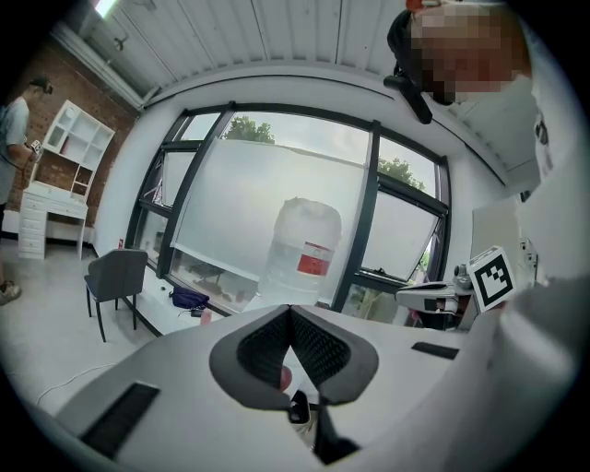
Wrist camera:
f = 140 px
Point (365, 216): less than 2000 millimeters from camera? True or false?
true

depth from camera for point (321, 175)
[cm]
114.3

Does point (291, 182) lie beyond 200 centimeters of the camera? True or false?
false

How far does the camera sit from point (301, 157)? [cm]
117.9

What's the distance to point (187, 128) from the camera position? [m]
1.418

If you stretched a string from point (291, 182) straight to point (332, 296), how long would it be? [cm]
99.8

